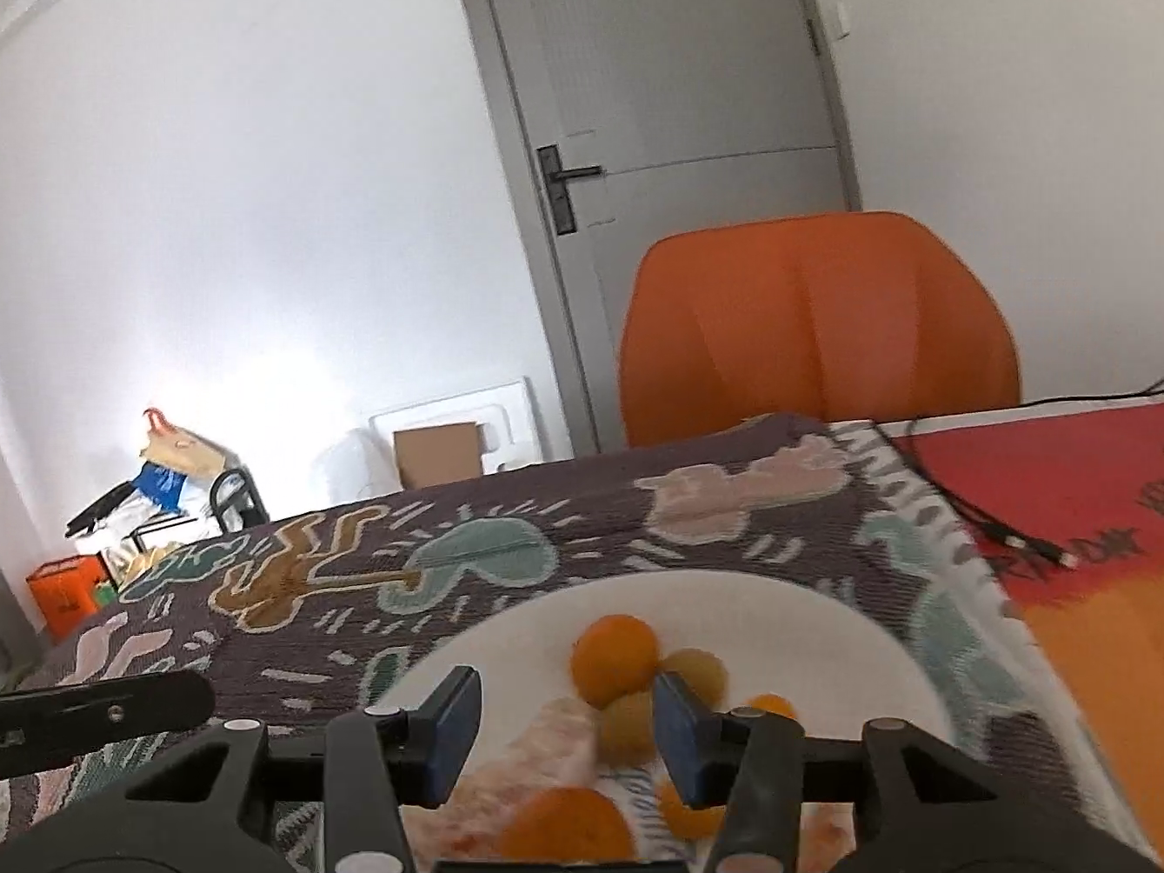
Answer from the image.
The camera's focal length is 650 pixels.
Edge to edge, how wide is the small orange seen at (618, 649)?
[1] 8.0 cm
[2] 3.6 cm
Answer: [2] 3.6 cm
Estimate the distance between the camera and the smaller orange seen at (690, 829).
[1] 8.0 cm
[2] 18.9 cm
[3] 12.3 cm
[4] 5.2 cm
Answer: [2] 18.9 cm
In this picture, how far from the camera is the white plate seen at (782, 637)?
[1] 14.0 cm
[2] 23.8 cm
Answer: [2] 23.8 cm
